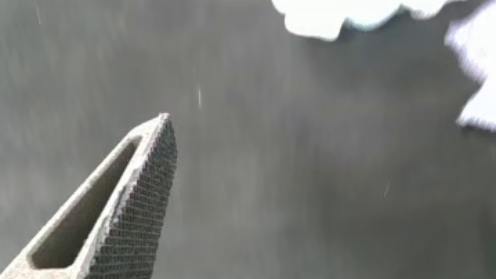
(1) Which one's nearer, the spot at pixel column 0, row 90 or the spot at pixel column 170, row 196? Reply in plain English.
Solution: The spot at pixel column 170, row 196.
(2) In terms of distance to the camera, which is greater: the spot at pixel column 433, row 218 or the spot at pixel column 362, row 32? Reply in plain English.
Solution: I think the spot at pixel column 362, row 32.
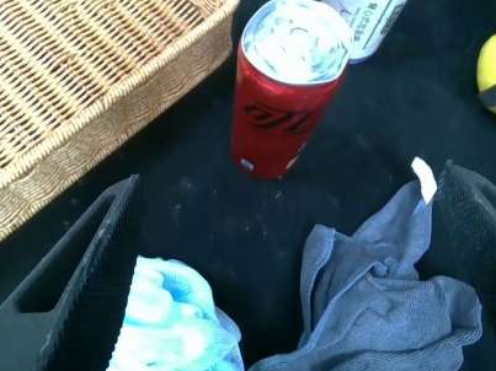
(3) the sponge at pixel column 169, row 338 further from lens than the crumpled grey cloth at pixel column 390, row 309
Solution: No
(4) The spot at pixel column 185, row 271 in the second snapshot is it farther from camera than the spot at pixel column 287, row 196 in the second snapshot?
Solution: No
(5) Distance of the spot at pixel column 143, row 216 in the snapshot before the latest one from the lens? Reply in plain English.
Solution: 4.0 in from the camera.
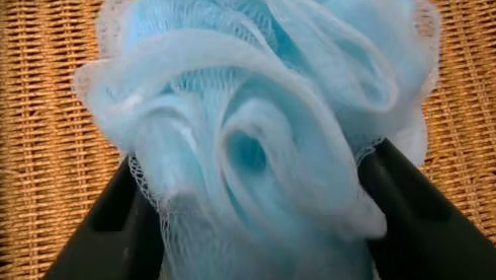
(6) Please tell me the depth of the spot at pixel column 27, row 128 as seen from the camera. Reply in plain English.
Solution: It's 8.0 in away.
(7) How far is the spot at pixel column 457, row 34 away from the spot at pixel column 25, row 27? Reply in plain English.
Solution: My estimate is 12.4 in.
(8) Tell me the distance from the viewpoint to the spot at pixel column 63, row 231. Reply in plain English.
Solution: Its depth is about 7.8 in.
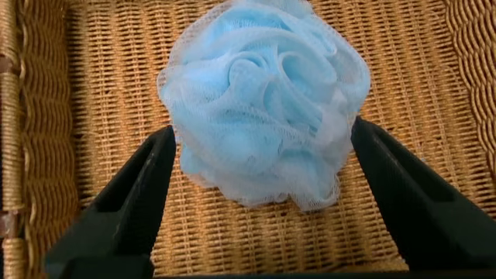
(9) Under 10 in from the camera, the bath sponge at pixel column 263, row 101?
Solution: Yes
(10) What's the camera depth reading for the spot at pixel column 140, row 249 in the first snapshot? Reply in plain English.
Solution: 4.0 in, roughly.
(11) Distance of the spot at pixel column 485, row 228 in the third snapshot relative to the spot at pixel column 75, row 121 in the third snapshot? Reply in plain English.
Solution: About 11.4 in apart.
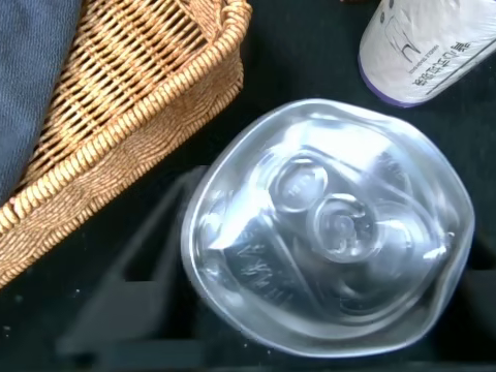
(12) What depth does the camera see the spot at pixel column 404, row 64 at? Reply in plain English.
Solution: Close to 7.0 in.
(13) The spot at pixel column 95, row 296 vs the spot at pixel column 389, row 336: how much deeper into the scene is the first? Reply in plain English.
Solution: By about 5.4 in.
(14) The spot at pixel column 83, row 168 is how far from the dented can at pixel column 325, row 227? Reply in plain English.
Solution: roughly 4.7 in
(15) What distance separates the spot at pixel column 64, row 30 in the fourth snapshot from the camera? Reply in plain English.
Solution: Maybe 9.0 in.
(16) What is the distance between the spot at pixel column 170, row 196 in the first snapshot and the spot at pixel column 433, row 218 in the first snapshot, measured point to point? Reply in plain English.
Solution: ~6.0 in
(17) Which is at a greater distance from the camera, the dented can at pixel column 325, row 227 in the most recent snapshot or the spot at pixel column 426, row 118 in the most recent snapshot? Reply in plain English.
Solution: The spot at pixel column 426, row 118 in the most recent snapshot, I'd say.
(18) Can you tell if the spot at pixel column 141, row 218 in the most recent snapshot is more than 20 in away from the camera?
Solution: No
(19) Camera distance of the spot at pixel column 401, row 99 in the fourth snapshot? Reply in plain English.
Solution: 9.8 in or so.
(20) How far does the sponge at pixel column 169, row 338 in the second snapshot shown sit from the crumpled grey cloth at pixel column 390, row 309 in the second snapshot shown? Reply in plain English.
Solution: Looks like 5.8 in.
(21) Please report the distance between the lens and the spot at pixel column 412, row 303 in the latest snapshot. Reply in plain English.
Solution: It's about 2.5 in away.
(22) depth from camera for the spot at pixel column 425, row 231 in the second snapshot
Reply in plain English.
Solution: The spot at pixel column 425, row 231 in the second snapshot sits about 11.5 in away.
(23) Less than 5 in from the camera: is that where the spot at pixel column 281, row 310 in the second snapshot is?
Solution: No
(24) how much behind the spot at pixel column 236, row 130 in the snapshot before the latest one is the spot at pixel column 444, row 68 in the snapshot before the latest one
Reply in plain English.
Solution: I'd say 4.3 in.
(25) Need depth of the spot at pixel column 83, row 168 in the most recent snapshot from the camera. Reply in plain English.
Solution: Somewhere near 5.7 in.
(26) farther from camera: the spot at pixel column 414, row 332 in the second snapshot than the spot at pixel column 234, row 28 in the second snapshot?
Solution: No
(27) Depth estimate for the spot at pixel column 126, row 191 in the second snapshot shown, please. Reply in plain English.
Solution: It's about 4.2 in away.
